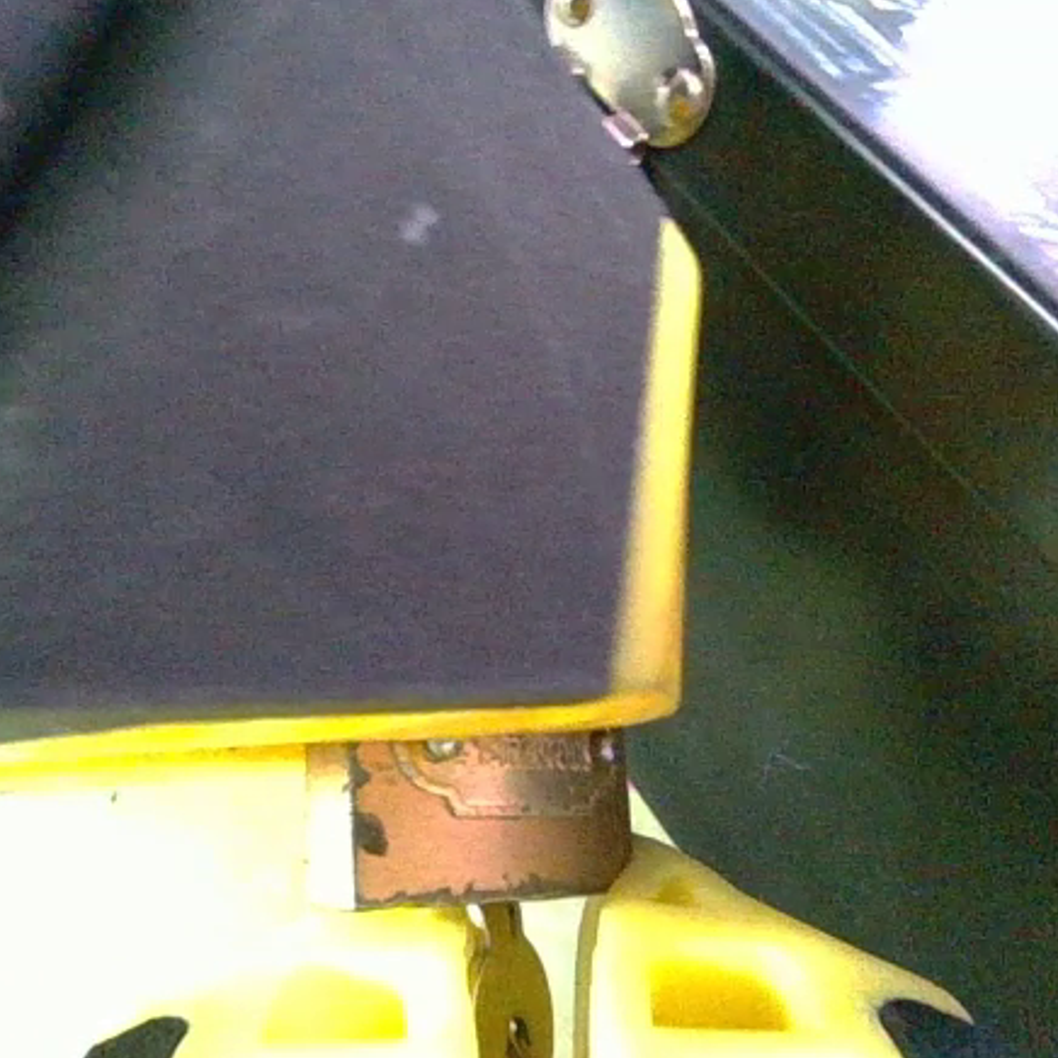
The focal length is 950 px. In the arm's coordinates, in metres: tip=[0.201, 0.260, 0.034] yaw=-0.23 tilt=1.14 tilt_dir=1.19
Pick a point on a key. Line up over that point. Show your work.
Key: pixel (505, 1008)
Spot straight below the gripper: (529, 905)
Gap right in the picture: about -0.009 m
Gap up in the picture: about -0.014 m
Picture right, in the arm's axes = (cos(yaw), sin(yaw)) = (cos(-0.23), sin(-0.23)) = (0.974, -0.228)
Picture up, in the arm's axes = (-sin(yaw), cos(yaw)) = (0.228, 0.974)
Move = gap right * picture right + gap up * picture up = -0.009 * (0.974, -0.228) + (-0.014) * (0.228, 0.974) = (-0.012, -0.012) m
New position = tip + move = (0.201, 0.260) + (-0.012, -0.012) = (0.189, 0.248) m
Distance to move = sqrt((-0.012)^2 + (-0.012)^2) = 0.017 m
Lined up already (within 0.02 m)? 0.017 < 0.02, so yes
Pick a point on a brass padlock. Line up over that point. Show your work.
Brass padlock: pixel (469, 821)
Spot straight below the gripper: (529, 905)
Gap right in the picture: about -0.012 m
Gap up in the picture: about -0.002 m
Picture right, in the arm's axes = (cos(yaw), sin(yaw)) = (cos(-0.23), sin(-0.23)) = (0.974, -0.228)
Picture up, in the arm's axes = (-sin(yaw), cos(yaw)) = (0.228, 0.974)
Move = gap right * picture right + gap up * picture up = -0.012 * (0.974, -0.228) + (-0.002) * (0.228, 0.974) = (-0.012, 0.001) m
New position = tip + move = (0.201, 0.260) + (-0.012, 0.001) = (0.189, 0.261) m
Distance to move = sqrt((-0.012)^2 + 0.001^2) = 0.012 m
Lined up already (within 0.02 m)? 0.012 < 0.02, so yes
